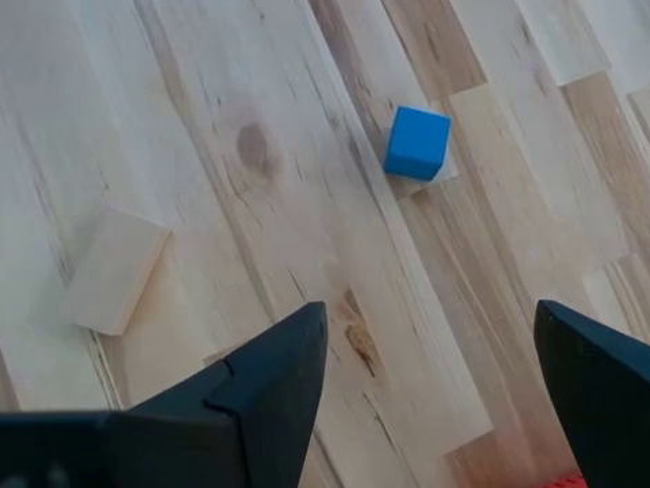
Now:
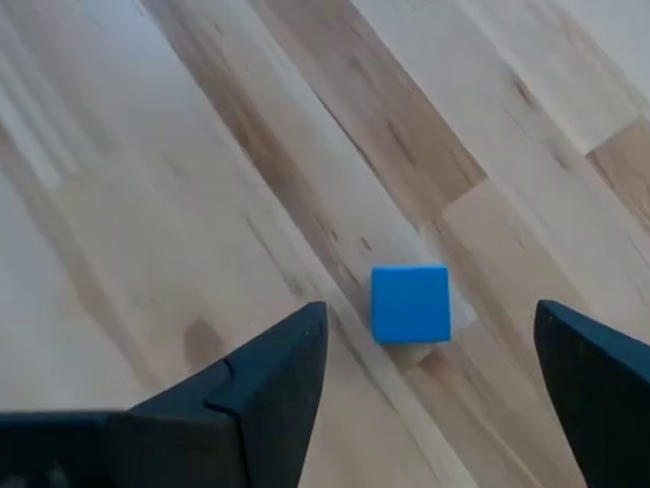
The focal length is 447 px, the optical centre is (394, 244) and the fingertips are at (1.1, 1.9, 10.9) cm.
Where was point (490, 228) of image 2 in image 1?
[481, 116]
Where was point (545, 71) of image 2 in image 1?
[544, 23]
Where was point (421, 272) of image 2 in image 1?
[432, 117]
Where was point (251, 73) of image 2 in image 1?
out of view
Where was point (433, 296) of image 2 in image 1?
[435, 139]
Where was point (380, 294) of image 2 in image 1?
[399, 127]
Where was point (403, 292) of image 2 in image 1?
[417, 129]
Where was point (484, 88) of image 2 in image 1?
[499, 22]
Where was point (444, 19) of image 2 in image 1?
out of view
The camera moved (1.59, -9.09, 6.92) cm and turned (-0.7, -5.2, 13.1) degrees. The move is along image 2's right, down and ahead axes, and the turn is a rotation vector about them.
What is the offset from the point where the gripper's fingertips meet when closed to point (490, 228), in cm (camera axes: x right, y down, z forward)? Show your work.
Same point in image 1: (481, 116)
Lens distortion: small
With the camera's turn undone = (481, 116) rotated by (0.7, 5.2, -13.1) degrees = (491, 86)
Shift in y = 86 − 228 = -142 px
Pixels from centre = 86 − 244 = -158 px
Depth = (focal length × move down − pixels from centre × move ahead) / shift = (447 × (-9.09) − (-158) × 6.92) / (-142) = (-4063.23 − (-1093.36)) / (-142) = -2969.87 / (-142) = 20.9 cm
Right of the camera = (x − centre x) × depth / focal length = (490 − 394) × 20.9 / 447 = 4.5 cm
Down from the camera = (y − centre y) × depth / focal length = (228 − 244) × 20.9 / 447 = -0.7 cm
From the fingertips = (right, down, depth) − fingertips = (4.5, -0.7, 20.9) − (1.1, 1.9, 10.9) = (3.4, -2.6, 10.0) cm
Between the fingers? no
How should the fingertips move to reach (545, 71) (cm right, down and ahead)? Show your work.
Same point in image 1: (544, 23)
Lens distortion: small
With the camera's turn undone = (544, 23) rotated by (0.7, 5.2, -13.1) degrees = (534, -25)
Shift in y = -25 − 71 = -96 px
Pixels from centre = -25 − 244 = -269 px
Depth = (focal length × move down − pixels from centre × move ahead) / shift = (447 × (-9.09) − (-269) × 6.92) / (-96) = (-4063.23 − (-1861.48)) / (-96) = -2201.75 / (-96) = 22.9 cm
Right of the camera = (x − centre x) × depth / focal length = (545 − 394) × 22.9 / 447 = 7.7 cm
Down from the camera = (y − centre y) × depth / focal length = (71 − 244) × 22.9 / 447 = -8.9 cm
From the fingertips = (right, down, depth) − fingertips = (7.7, -8.9, 22.9) − (1.1, 1.9, 10.9) = (6.6, -10.8, 12.0) cm
Between the fingers? no
